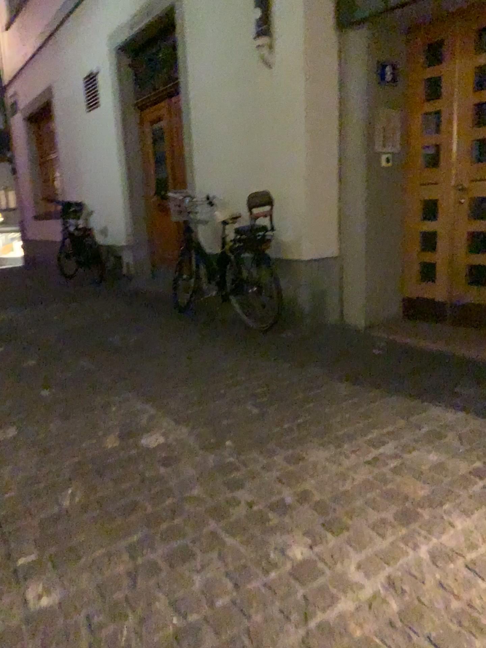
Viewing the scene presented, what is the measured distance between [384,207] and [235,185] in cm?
132

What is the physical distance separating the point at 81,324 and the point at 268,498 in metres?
3.09

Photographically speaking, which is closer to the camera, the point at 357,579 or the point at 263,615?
the point at 263,615

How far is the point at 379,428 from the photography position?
2.52m

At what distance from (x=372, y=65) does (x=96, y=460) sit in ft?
10.4

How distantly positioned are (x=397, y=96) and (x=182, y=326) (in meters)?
2.40

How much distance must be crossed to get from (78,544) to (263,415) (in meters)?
1.16

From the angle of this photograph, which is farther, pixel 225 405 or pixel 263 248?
pixel 263 248

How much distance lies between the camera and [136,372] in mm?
3424

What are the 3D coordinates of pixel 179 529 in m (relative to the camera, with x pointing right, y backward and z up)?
(-0.22, -1.88, -0.75)

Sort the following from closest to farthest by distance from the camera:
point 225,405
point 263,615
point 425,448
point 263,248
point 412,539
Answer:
point 263,615
point 412,539
point 425,448
point 225,405
point 263,248

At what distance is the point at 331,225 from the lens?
4.02m

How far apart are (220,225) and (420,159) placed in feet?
5.56

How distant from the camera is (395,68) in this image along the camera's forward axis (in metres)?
3.85

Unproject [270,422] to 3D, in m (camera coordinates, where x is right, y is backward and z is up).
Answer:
(0.14, -2.64, -0.52)

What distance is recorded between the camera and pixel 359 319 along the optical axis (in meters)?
4.08

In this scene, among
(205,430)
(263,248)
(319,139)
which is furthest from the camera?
(263,248)

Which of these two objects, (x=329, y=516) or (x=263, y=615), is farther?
(x=329, y=516)

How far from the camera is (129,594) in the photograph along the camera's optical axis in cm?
158

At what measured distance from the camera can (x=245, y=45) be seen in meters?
4.24

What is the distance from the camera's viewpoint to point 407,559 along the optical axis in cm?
166

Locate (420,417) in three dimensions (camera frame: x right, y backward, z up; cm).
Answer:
(87, -259, -49)

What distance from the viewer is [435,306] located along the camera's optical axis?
159 inches
